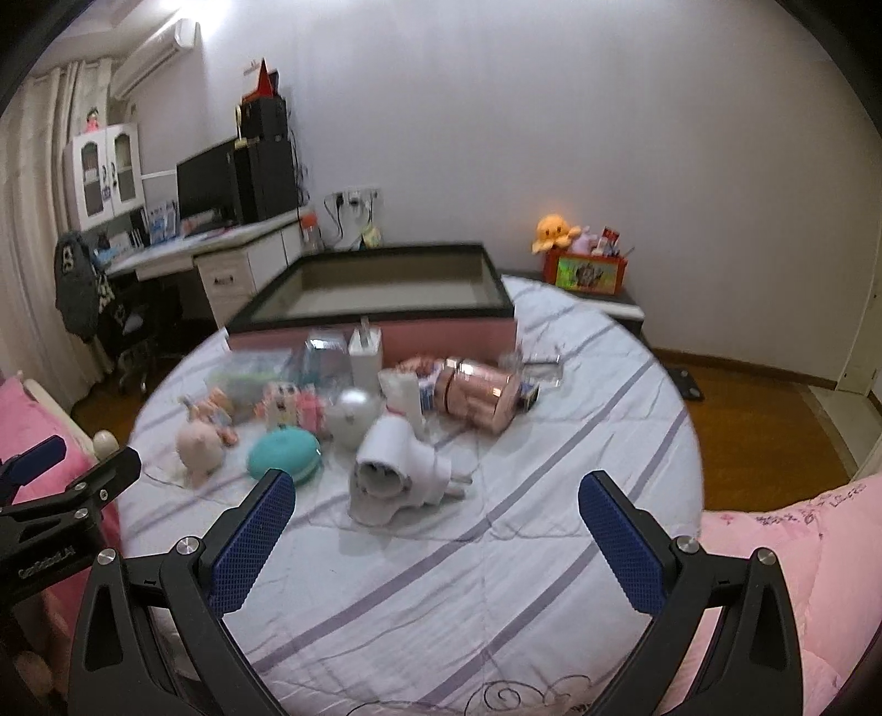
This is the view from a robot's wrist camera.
Input: If a depth map placed the rose-gold cylinder at column 479, row 394 at the distance where the orange plush really is, would the mapped distance for the rose-gold cylinder at column 479, row 394 be too low or too high?
Output: Too high.
Input: With one ping from a sonar on the camera, would it pick up the echo off the orange plush after the one off the rose-gold cylinder at column 479, row 394?
Output: Yes.
Input: Would the gripper need to open wider for the orange plush than for the rose-gold cylinder at column 479, row 394?
Output: Yes.
